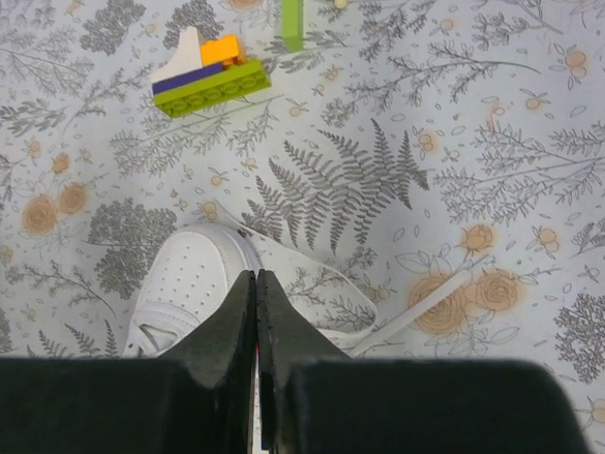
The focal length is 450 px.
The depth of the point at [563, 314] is 32.2 centimeters.
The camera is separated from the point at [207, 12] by 40.3 centimeters.
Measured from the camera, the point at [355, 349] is 34.4 centimeters away.
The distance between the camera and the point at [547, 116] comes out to 34.0 centimeters.
